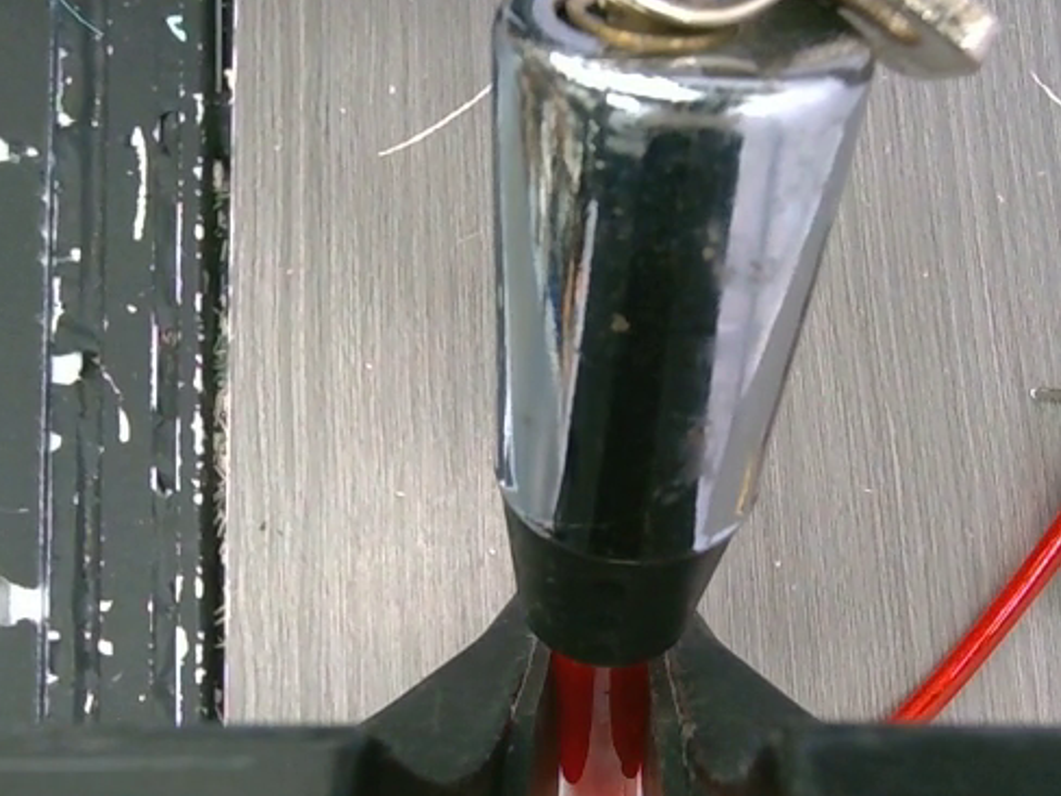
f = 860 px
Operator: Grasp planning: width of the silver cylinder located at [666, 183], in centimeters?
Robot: Just about 2.4 centimeters.
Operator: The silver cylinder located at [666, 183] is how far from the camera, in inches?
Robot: That's 2.1 inches.
